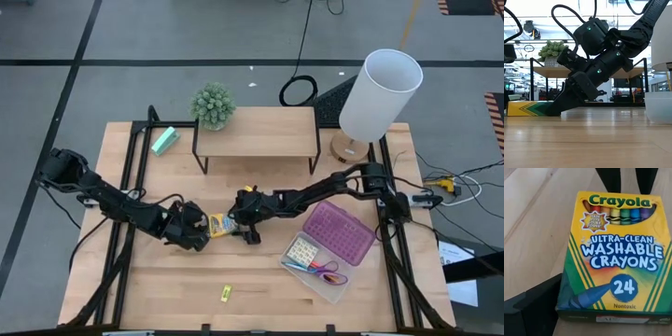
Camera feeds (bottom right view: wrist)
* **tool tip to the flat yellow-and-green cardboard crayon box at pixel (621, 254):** 2.2 cm.
